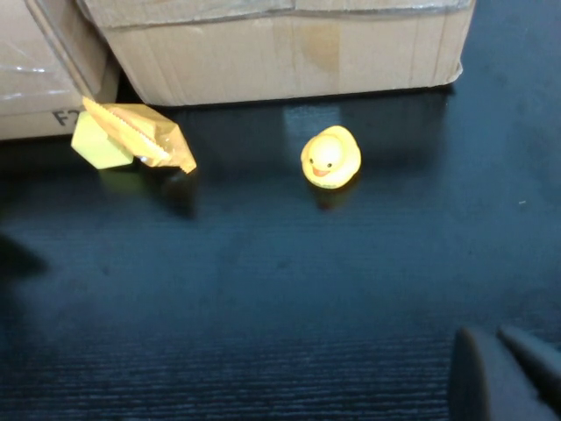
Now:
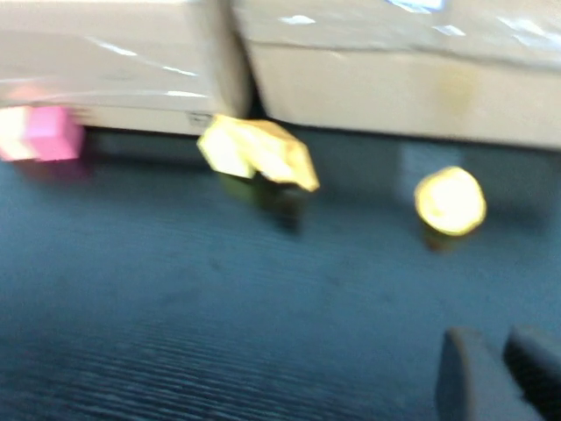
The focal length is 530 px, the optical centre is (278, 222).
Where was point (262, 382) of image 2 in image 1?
[170, 378]
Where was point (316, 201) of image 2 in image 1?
[203, 182]
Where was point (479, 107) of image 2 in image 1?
[346, 60]
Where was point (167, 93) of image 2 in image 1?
[25, 94]
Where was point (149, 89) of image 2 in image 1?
[1, 95]
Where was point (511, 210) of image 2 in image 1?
[394, 157]
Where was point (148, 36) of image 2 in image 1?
out of view
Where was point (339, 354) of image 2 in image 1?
[245, 333]
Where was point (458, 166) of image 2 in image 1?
[338, 123]
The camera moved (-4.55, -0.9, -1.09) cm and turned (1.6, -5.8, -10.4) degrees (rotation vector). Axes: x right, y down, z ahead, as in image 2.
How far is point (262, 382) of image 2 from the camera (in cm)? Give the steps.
Same point in image 1: (170, 378)
Lens distortion: small
Corrected for the turn = (170, 378) rotated by (-1.6, 5.8, 10.4) degrees = (197, 374)
Parallax in x = 197 - 262 = -65 px
Pixels from centre = 197 - 278 = -81 px
Depth = (focal length * move right - pixels from centre * move ahead) / parallax = (530 * (-4.55) - (-81) * (-1.09)) / (-65) = (-2411.5 - 88.29) / (-65) = -2499.79 / (-65) = 38.5 cm
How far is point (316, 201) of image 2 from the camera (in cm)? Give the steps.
Same point in image 1: (203, 182)
Lens distortion: small
Corrected for the turn = (203, 182) rotated by (-1.6, 5.8, 10.4) degrees = (264, 189)
Parallax in x = 264 - 316 = -52 px
Pixels from centre = 264 - 278 = -14 px
Depth = (focal length * move right - pixels from centre * move ahead) / parallax = (530 * (-4.55) - (-14) * (-1.09)) / (-52) = (-2411.5 - 15.26) / (-52) = -2426.76 / (-52) = 46.7 cm
